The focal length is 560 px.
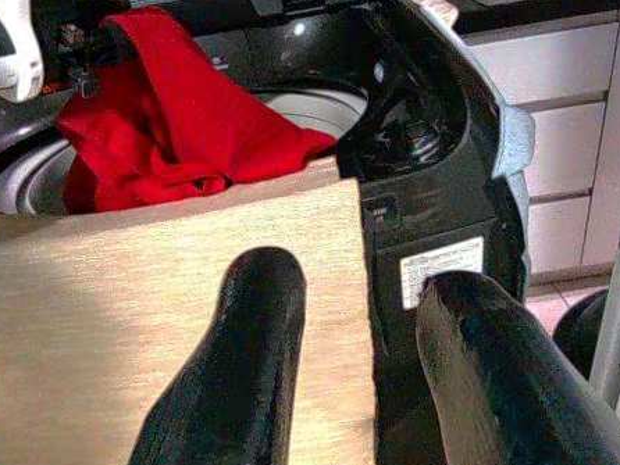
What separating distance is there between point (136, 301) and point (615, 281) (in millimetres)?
344

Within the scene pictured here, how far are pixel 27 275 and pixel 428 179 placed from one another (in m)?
0.28

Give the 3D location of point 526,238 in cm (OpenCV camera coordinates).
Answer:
(16.5, 0.4, 42.7)

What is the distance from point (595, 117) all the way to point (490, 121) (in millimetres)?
771

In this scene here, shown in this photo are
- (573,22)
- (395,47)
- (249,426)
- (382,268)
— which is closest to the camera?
(249,426)

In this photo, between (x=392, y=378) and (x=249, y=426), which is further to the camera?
(x=392, y=378)

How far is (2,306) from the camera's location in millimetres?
387

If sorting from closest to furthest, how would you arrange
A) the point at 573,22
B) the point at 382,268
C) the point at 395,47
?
the point at 382,268
the point at 395,47
the point at 573,22

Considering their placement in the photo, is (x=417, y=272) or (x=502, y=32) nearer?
(x=417, y=272)

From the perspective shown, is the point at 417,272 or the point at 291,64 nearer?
the point at 417,272

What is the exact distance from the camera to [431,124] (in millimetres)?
429

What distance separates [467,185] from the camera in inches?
15.45

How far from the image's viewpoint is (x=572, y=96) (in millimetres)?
1024

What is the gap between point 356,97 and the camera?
66.5 cm

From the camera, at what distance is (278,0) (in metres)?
0.67

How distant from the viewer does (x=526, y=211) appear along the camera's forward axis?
0.42 meters

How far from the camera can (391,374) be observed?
0.45 metres

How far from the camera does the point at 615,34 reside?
0.97 meters

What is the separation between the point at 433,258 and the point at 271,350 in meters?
0.35

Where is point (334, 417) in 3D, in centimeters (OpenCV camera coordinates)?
(1.9, 14.9, 45.4)

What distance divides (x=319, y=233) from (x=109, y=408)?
215 mm

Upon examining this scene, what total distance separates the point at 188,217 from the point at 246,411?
32.0cm

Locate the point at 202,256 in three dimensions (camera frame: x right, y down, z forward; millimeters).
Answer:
(-73, 16, 380)
